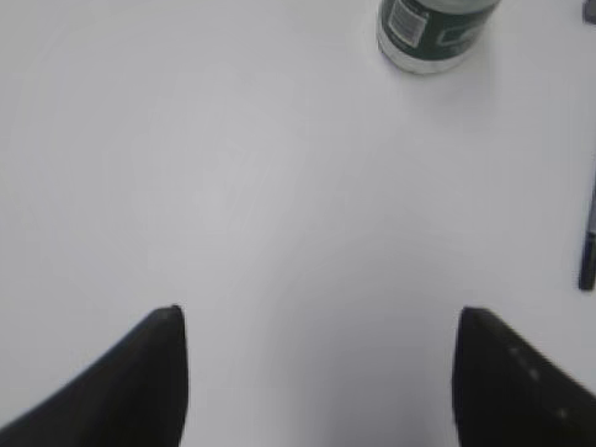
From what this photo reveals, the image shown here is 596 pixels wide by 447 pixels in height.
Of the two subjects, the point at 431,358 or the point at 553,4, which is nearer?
the point at 431,358

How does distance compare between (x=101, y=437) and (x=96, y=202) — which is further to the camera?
(x=96, y=202)

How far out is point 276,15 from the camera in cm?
36.3

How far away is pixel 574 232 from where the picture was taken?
34.0cm

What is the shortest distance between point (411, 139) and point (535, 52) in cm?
9.2

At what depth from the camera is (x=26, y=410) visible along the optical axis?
33.1cm

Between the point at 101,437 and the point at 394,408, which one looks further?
the point at 394,408

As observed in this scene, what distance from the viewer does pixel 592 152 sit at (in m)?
0.35

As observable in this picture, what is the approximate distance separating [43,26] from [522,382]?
14.24 inches

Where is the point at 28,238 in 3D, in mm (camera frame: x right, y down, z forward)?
(-151, 8, 346)

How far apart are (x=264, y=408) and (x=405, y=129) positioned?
0.17 m

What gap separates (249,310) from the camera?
33.7 centimetres

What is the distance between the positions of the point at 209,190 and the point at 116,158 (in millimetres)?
58

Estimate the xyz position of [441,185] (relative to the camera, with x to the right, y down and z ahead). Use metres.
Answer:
(0.082, -0.022, 0.346)

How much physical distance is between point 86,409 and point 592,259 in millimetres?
313

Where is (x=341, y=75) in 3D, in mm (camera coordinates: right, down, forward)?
(26, -88, 357)

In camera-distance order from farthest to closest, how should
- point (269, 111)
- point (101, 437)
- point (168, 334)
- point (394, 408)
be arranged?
point (269, 111), point (394, 408), point (168, 334), point (101, 437)

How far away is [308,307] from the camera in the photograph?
33.7 cm

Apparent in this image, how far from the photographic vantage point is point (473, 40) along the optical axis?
321 millimetres

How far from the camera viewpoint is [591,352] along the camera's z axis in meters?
0.33

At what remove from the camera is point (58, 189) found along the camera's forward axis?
35.0 cm

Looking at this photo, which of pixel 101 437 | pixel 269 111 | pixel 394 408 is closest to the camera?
pixel 101 437

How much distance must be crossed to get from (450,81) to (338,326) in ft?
0.52
